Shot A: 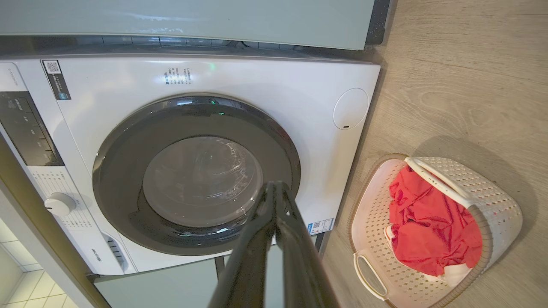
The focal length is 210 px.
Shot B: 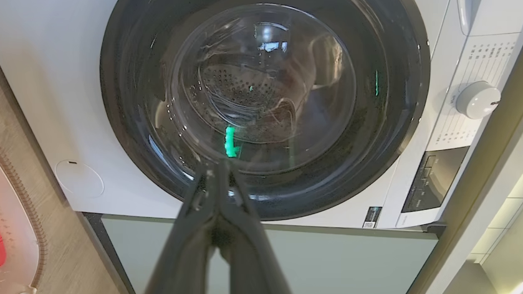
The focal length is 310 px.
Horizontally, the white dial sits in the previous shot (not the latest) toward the left.
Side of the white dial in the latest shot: right.
